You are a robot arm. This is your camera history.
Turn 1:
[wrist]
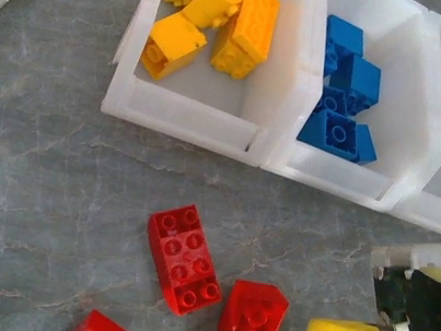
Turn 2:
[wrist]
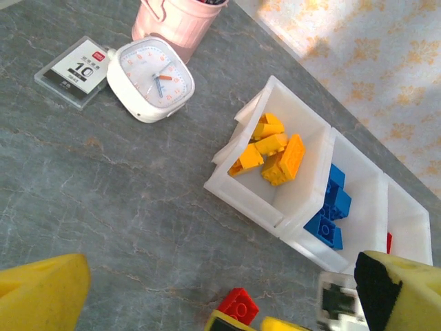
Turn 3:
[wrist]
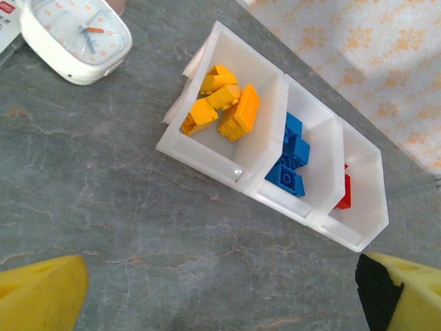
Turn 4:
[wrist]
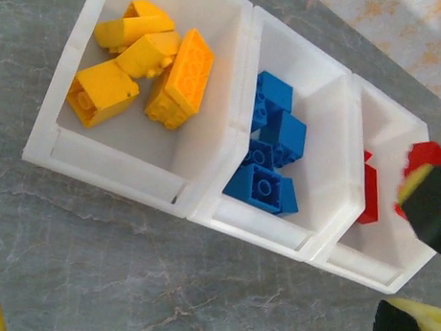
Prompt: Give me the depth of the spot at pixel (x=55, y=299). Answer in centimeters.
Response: 23.0 centimetres

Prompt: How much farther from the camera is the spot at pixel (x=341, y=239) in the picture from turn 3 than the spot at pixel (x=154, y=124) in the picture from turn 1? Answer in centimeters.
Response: 13.6 centimetres

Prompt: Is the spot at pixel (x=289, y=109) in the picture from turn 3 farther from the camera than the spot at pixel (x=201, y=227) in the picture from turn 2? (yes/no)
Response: Yes

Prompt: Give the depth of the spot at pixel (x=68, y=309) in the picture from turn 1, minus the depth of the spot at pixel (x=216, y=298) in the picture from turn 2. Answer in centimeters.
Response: -4.9 centimetres

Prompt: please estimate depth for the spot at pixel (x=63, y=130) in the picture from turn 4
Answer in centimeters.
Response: 22.5 centimetres

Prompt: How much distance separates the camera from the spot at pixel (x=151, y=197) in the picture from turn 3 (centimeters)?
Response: 30.3 centimetres

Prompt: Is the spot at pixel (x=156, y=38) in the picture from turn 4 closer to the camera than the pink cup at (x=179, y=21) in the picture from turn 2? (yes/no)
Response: Yes

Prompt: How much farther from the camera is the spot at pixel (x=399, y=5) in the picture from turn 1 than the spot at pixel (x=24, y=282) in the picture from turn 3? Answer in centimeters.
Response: 30.5 centimetres

